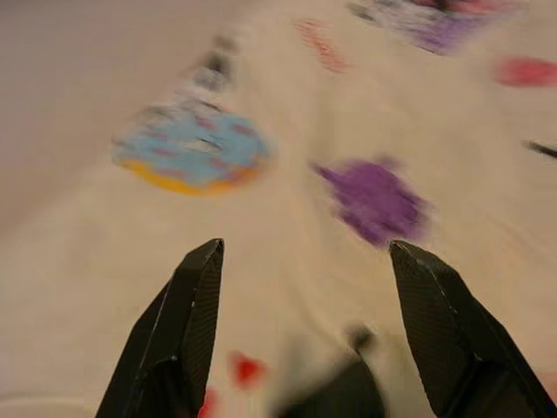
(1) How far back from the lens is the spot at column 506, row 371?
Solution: It's about 6.5 cm away.
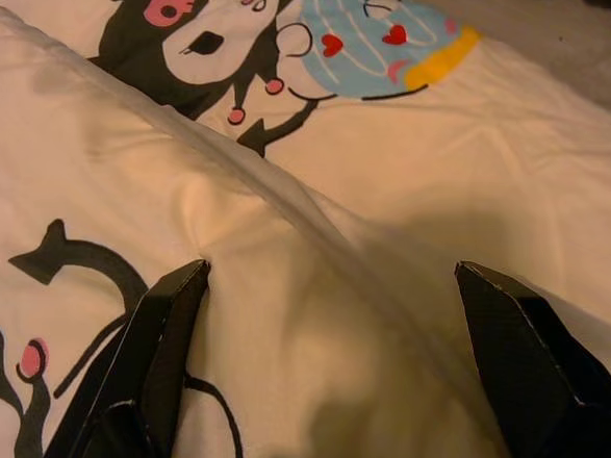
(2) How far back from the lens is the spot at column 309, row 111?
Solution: It's about 15.9 cm away.
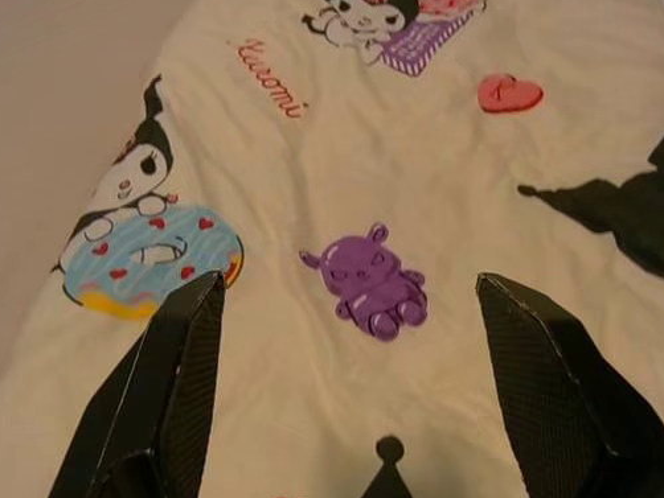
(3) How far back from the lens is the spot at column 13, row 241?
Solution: It's about 52.4 cm away.
